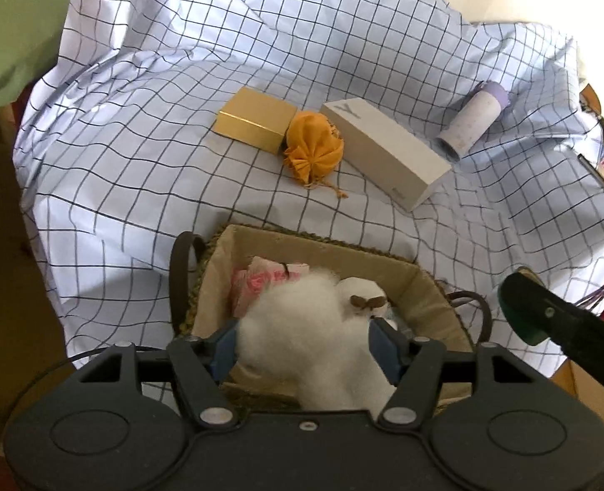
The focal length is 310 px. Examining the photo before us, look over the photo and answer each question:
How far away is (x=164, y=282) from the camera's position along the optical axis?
29.8 centimetres

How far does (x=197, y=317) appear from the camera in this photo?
18.8 centimetres

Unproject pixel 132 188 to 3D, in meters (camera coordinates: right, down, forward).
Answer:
(-0.171, -0.058, 0.278)

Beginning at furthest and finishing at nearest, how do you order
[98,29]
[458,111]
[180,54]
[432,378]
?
[458,111] → [180,54] → [98,29] → [432,378]

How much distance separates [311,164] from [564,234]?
367mm

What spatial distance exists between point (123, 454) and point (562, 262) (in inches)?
18.27

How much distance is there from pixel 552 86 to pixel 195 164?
2.124 feet

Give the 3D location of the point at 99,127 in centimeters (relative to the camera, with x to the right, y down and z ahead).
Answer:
(-25.1, -14.7, 30.6)

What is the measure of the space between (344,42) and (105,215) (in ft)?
1.602

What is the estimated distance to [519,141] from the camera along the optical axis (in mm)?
427

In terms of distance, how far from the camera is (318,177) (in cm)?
35.5

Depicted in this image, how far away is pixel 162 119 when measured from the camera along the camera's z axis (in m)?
0.344

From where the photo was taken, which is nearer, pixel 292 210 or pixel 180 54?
pixel 292 210

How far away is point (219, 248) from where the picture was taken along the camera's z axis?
0.257 metres

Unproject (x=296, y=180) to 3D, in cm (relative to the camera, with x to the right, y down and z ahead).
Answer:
(-0.6, -7.3, 34.4)

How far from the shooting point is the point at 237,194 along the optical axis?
30.1cm

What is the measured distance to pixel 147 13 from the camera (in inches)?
14.91

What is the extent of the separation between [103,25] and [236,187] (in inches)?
12.82

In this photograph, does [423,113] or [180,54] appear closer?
[180,54]

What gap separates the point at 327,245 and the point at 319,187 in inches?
2.94

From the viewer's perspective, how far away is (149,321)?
0.881ft

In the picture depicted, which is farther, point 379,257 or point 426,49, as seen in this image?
point 426,49

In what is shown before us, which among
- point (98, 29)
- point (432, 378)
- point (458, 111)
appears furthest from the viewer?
point (458, 111)
